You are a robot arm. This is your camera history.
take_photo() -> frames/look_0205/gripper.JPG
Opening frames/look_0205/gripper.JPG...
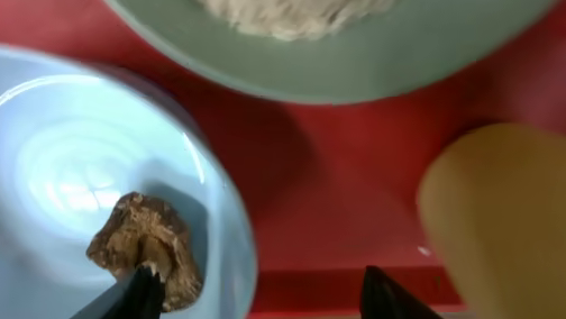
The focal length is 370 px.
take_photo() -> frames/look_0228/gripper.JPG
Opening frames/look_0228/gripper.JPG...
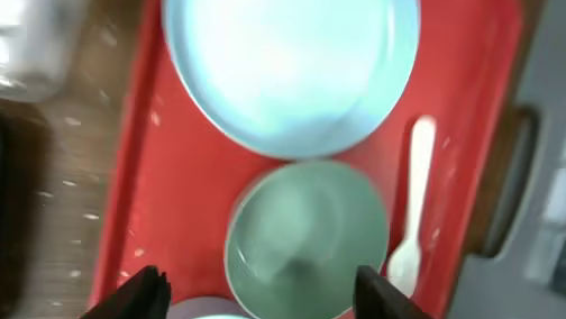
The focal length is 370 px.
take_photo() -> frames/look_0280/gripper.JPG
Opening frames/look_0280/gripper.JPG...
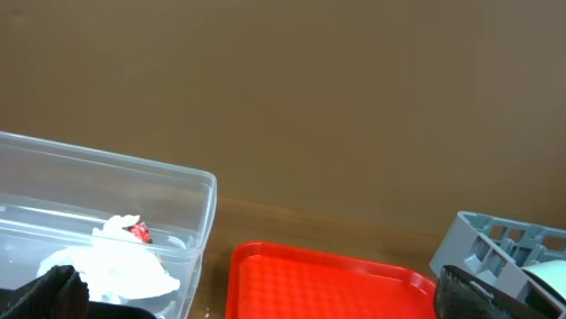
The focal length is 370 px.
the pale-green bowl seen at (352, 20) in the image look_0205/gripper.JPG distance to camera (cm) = 11.3
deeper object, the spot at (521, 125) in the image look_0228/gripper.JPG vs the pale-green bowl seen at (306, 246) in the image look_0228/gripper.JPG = spot at (521, 125) in the image look_0228/gripper.JPG
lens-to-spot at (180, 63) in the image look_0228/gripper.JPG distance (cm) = 22.5
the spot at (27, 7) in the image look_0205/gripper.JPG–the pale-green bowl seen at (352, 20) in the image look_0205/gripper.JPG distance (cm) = 9.9
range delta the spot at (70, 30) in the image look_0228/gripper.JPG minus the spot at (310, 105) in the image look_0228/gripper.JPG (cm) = -6.1
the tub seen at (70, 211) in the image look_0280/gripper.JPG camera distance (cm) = 47.9
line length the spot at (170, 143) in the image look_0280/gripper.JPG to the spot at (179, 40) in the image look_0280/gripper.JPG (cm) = 17.0
